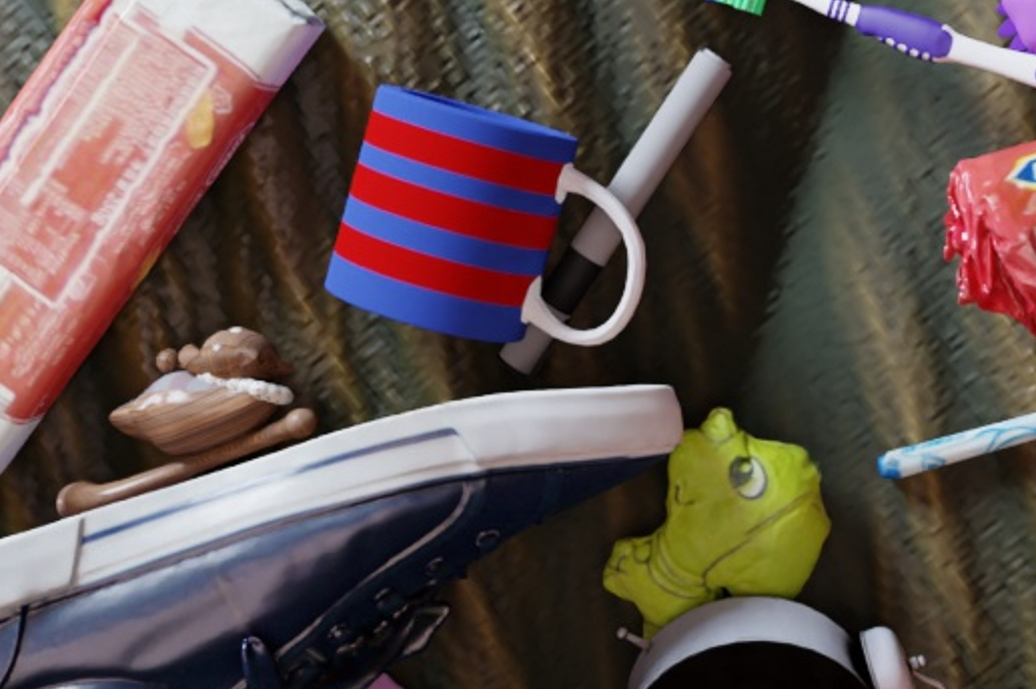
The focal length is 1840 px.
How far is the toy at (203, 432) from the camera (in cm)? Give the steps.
Edge pixels: (55, 501), (314, 412)
Actual size ≈ 10.3 cm
Apparent size = sqrt((314 - 55)^2 + (501 - 412)^2) = 274 px
Distance from the camera = focal length * actual size / apparent size = 1840 * 10.3 / 274 = 69.2 cm
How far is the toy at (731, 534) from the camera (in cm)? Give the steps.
Edge pixels: (773, 439), (650, 636)
Actual size ≈ 8.6 cm
Apparent size = sqrt((773 - 650)^2 + (636 - 439)^2) = 232 px
Distance from the camera = focal length * actual size / apparent size = 1840 * 8.6 / 232 = 68.2 cm
